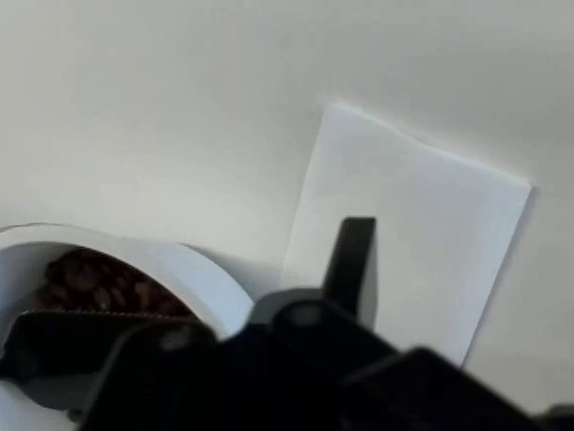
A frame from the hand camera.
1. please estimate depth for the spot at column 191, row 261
Around 27.8 cm.
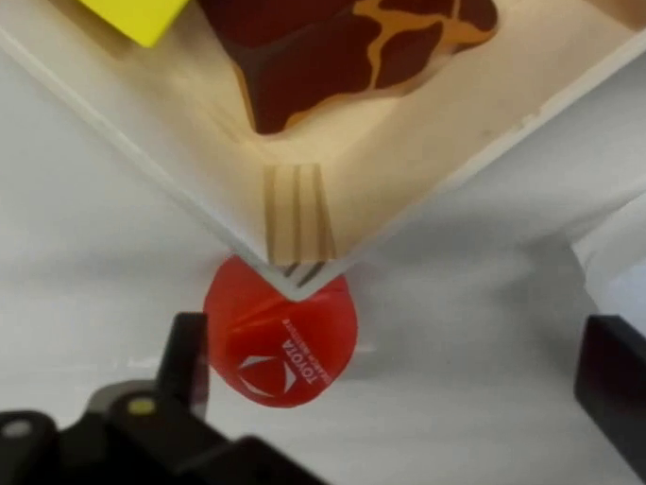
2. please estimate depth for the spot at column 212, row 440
Around 10.3 cm.
